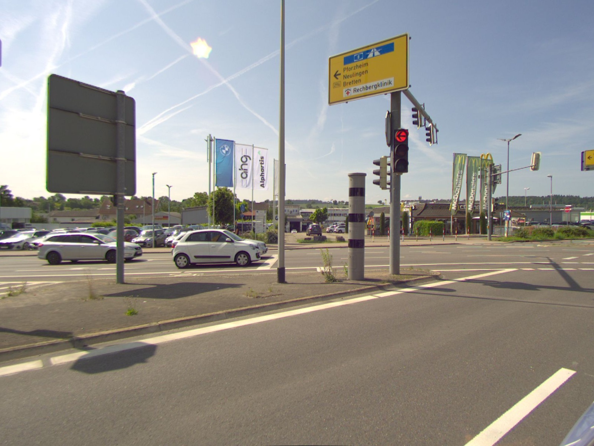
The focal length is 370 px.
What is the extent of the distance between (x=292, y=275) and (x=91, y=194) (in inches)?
229

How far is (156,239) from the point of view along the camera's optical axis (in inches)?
1168

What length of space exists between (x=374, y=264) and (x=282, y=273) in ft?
14.2

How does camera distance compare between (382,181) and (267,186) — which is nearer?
(382,181)

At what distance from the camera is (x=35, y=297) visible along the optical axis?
830 centimetres

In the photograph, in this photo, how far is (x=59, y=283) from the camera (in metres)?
11.0

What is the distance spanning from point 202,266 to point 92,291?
6.52 metres

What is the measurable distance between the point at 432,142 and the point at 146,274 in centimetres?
1398

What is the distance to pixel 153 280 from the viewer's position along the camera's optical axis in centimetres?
1111

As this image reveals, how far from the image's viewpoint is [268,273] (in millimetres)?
11467

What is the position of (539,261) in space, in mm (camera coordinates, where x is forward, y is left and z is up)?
(13431, -9063, -1377)

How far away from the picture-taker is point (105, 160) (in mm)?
10323

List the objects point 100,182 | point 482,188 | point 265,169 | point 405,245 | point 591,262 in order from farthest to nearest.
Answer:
point 482,188 > point 265,169 > point 405,245 > point 591,262 > point 100,182

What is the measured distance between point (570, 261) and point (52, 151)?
1712 cm

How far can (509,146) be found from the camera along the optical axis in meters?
31.2

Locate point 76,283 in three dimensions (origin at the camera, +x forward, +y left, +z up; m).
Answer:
(10.99, 6.41, -1.70)

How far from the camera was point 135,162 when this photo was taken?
36.0ft

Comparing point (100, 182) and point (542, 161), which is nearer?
point (100, 182)

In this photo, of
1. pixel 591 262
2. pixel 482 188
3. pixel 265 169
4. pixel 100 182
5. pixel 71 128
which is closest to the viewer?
pixel 71 128

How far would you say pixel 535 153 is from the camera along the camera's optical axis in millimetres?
26542

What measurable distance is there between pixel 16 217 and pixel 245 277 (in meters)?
81.9

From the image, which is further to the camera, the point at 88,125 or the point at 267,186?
the point at 267,186

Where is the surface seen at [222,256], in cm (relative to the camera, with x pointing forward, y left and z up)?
(1521, 305, -132)
